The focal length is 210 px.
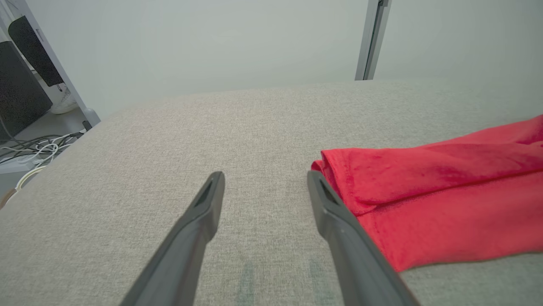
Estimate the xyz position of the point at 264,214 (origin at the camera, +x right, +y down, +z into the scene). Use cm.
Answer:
(-0.6, 5.5, 17.7)

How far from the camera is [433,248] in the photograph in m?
0.136

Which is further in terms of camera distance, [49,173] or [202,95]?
[202,95]

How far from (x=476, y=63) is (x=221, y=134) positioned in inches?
34.03

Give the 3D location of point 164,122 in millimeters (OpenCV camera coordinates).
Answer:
(-167, -41, 326)

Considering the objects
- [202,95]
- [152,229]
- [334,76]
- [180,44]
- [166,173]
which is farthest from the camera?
[334,76]

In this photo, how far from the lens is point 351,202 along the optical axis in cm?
15.5

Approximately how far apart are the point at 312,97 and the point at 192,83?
0.473 m

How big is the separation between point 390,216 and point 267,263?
96 millimetres

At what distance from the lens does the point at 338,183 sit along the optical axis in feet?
0.507

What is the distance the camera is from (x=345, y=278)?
0.065m

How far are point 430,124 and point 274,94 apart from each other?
0.236 m

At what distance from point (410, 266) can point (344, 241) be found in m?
0.106

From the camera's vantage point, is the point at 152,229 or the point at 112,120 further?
the point at 112,120

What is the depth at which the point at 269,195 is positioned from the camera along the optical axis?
0.192 m

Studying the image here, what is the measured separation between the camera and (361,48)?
2.024ft

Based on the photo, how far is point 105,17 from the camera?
1.776 ft

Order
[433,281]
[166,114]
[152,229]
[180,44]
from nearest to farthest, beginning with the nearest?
[433,281]
[152,229]
[166,114]
[180,44]

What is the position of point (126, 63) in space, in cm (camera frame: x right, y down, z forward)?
(-44.3, -26.0, 62.3)

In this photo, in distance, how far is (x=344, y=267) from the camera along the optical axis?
66 millimetres

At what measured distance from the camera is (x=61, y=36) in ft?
1.859

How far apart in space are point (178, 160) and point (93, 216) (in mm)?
93

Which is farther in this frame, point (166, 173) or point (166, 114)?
point (166, 114)
